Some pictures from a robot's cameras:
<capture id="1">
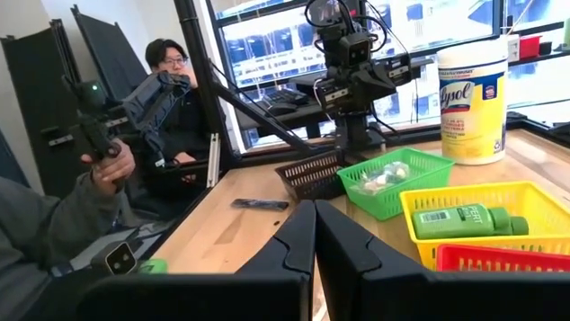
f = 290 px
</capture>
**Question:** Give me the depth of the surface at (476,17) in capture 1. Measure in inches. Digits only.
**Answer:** 122

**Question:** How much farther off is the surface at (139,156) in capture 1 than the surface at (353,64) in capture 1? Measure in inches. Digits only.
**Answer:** 15

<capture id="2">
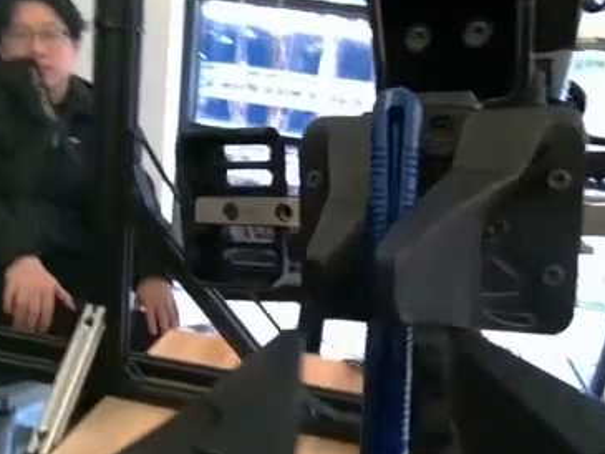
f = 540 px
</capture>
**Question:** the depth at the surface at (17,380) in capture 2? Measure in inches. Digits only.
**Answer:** 25

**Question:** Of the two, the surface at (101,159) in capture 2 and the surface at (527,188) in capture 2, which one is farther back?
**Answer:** surface at (101,159) in capture 2

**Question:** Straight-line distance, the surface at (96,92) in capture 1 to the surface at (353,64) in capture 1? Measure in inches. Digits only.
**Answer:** 22

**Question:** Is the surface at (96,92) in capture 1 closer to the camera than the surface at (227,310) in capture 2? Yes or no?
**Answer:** No

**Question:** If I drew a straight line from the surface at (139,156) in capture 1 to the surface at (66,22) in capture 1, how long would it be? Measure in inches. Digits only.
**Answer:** 95

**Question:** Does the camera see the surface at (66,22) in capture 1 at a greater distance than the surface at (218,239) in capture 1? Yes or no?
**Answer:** Yes

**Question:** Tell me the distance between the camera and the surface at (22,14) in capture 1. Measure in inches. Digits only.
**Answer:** 95

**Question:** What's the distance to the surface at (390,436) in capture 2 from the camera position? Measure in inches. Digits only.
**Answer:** 4

